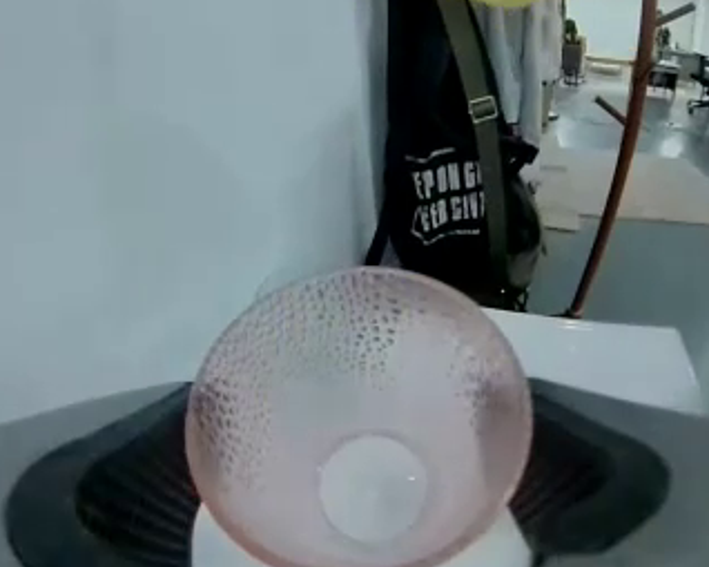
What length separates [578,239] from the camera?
142.9cm

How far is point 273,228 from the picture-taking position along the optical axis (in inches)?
12.74

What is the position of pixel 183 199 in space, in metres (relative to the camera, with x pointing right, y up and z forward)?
(-0.125, 0.058, 0.222)

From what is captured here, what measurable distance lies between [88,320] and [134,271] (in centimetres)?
4.4

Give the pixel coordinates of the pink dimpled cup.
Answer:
[360,411]

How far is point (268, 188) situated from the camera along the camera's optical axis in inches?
11.91

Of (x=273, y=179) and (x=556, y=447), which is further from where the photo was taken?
(x=273, y=179)

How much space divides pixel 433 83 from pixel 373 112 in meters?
0.106

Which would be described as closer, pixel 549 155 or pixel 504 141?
pixel 504 141

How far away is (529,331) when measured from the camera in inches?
11.96

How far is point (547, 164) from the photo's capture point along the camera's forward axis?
1.955 meters

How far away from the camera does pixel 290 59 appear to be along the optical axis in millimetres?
282

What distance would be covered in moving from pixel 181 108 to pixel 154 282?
4.94 inches

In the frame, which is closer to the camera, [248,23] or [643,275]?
[248,23]

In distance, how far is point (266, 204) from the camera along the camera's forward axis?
1.004 feet

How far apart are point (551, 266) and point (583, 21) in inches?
170.29

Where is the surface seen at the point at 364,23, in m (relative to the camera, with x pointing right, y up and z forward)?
(0.015, 0.336, 0.353)

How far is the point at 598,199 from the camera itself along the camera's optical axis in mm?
1644
